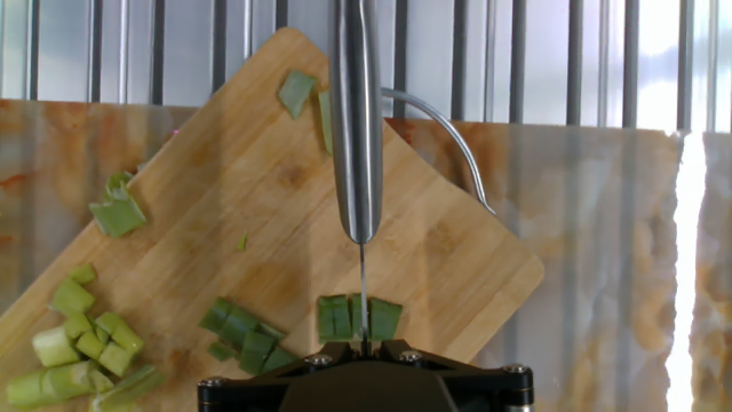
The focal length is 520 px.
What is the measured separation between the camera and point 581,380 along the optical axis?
35.7 centimetres

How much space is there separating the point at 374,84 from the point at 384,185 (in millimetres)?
174

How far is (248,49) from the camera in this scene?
34.7cm

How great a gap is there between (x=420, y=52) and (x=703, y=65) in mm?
200

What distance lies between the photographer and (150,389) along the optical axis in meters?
0.324

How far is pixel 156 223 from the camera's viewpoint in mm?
327

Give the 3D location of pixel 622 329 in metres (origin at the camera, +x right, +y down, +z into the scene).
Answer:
(0.174, 0.080, 0.359)

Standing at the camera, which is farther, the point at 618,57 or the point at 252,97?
the point at 618,57

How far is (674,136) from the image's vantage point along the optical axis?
1.183 feet

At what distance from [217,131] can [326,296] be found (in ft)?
0.414

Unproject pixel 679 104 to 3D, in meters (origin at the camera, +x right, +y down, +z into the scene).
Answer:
(0.216, -0.076, 0.362)

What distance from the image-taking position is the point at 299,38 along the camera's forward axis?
0.332 m

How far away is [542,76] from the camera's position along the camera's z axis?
357 millimetres

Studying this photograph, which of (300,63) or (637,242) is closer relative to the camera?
(300,63)

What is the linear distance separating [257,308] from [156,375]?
71mm

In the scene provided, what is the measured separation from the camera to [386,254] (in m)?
0.335

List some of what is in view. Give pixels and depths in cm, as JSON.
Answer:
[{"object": "wooden cutting board", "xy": [253, 206], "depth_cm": 33.1}, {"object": "knife", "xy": [356, 126], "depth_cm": 16.3}]
